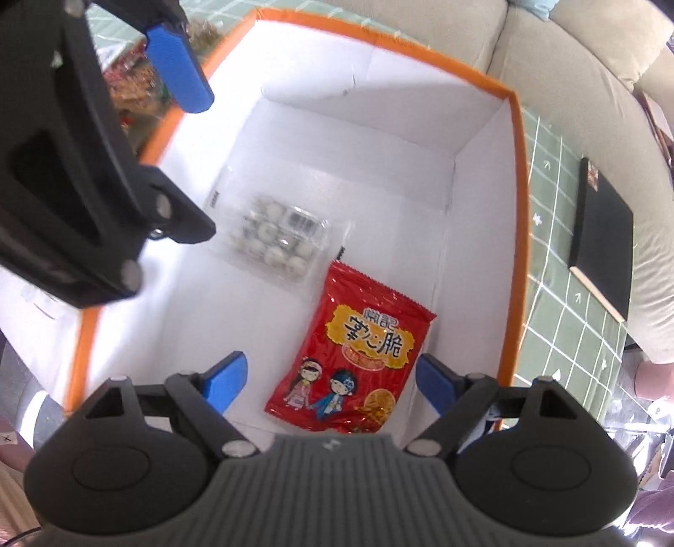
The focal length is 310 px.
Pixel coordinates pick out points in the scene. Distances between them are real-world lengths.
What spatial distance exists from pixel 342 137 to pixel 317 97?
1.80 inches

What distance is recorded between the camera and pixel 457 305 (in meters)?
0.215

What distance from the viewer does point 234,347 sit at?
228 millimetres

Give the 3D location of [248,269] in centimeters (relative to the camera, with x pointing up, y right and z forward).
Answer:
(1.1, -6.6, 23.9)

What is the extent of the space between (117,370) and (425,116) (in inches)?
12.06

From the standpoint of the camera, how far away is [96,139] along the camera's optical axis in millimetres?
49

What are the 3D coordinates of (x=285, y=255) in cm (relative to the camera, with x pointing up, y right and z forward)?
(2.1, -3.6, 23.6)

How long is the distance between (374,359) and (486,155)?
0.184 meters

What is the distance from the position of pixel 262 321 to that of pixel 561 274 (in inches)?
12.62

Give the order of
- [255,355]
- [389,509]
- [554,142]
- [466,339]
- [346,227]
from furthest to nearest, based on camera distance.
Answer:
[554,142]
[346,227]
[255,355]
[466,339]
[389,509]

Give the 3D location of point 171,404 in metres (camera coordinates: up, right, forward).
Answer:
(-0.034, -0.045, 0.075)

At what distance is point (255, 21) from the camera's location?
0.564 ft

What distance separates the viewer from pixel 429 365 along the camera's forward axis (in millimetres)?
115

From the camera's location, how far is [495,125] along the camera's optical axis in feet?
0.687

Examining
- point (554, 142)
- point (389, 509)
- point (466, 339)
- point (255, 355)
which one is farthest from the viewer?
point (554, 142)

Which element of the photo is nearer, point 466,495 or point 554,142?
point 466,495

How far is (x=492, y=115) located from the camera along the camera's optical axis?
0.700 ft

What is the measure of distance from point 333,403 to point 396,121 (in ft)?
0.812

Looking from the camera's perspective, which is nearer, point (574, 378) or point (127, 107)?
point (127, 107)

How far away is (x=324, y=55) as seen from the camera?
0.665 feet

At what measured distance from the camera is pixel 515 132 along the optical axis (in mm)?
179

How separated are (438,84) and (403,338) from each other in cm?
20.2

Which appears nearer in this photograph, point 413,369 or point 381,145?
point 413,369
